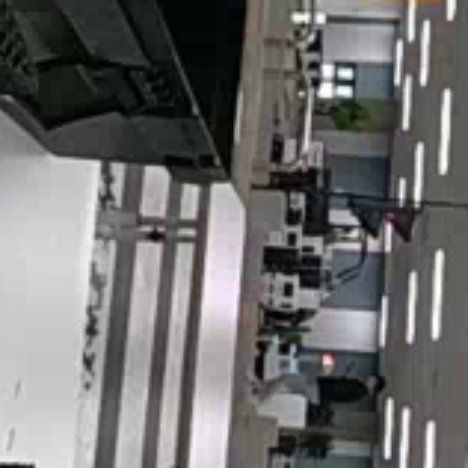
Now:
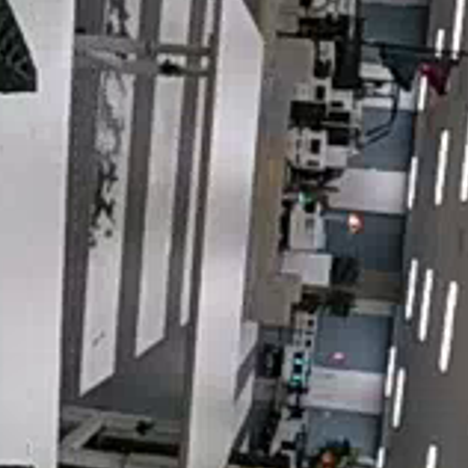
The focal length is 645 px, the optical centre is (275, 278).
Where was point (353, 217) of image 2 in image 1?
[327, 357]
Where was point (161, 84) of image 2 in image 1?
[141, 247]
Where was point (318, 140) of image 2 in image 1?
[290, 283]
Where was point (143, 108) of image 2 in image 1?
[125, 267]
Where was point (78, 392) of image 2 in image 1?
out of view
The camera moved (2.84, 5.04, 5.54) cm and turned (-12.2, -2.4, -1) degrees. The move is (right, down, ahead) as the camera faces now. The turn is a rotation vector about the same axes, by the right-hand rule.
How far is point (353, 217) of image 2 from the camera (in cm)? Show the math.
In image 1: (327, 357)
Lens distortion: small
Corrected for the turn = (327, 357) rotated by (12.2, 2.4, 1) degrees = (354, 220)
Disparity in y = 220 − 217 = 3 px, too small to triangulate
Depth by eye ≈ 1185.7 cm
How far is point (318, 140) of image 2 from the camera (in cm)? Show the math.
In image 1: (290, 283)
Lens distortion: small
Corrected for the turn = (290, 283) rotated by (12.2, 2.4, 1) degrees = (319, 144)
Disparity in y = 144 − 140 = 4 px, too small to triangulate
Depth by eye ≈ 945.3 cm
